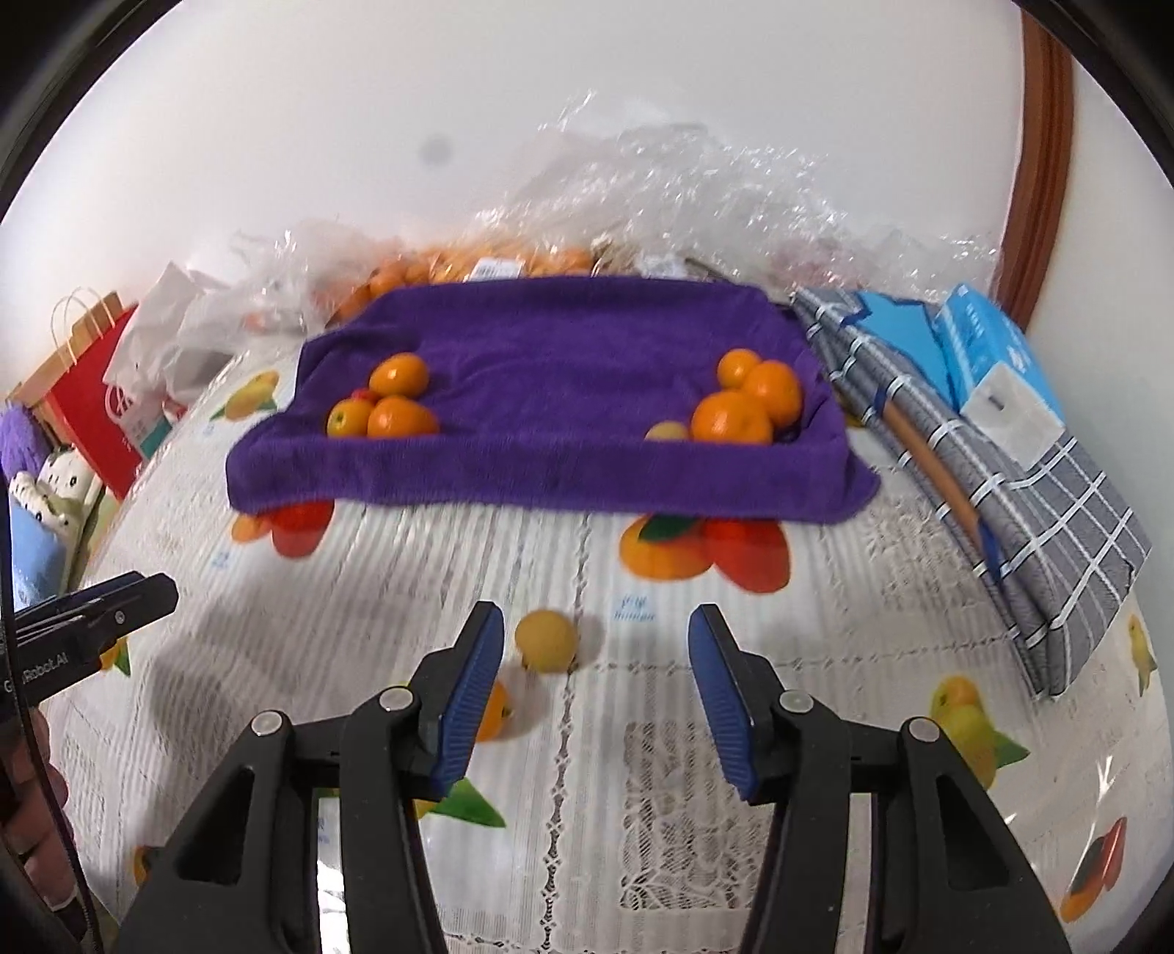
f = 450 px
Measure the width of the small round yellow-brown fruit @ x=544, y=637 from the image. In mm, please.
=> roughly 24 mm
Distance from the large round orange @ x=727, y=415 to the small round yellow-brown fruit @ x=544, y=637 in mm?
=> roughly 137 mm
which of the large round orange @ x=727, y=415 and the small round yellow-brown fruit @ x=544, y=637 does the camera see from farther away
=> the large round orange
